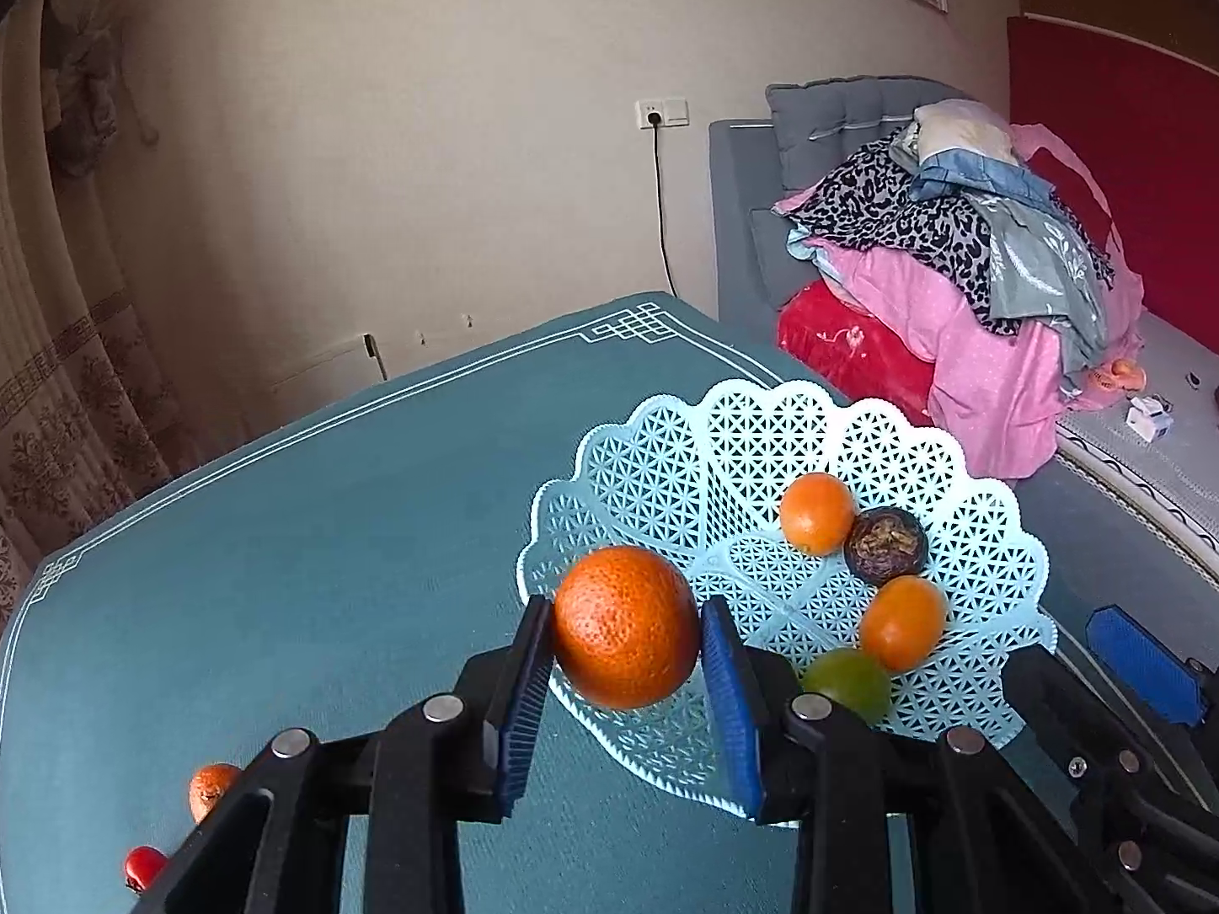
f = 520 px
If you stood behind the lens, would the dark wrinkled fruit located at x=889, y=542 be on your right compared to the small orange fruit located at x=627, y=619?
yes

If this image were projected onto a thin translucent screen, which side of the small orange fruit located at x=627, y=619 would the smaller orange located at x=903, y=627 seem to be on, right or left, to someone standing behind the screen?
left

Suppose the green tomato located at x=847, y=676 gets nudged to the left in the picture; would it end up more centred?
yes

